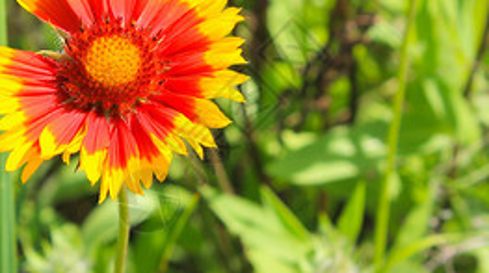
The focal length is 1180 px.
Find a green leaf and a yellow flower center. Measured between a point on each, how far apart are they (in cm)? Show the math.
Green leaf: pixel (264, 242), depth: about 37.6 cm
Yellow flower center: pixel (112, 60), depth: about 29.8 cm
Difference across the image: about 6.7 cm
Depth difference = 37.6 - 29.8 = 7.8 cm
Straight-line distance = sqrt(difference across the image^2 + depth difference^2) = sqrt(6.7^2 + 7.8^2) = 10.3 cm
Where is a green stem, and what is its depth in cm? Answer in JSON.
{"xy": [396, 110], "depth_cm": 35.9}
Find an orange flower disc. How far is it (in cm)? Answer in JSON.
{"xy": [110, 67], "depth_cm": 29.6}
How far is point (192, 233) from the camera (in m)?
0.43
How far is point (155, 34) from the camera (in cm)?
31.0
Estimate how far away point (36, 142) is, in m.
0.28
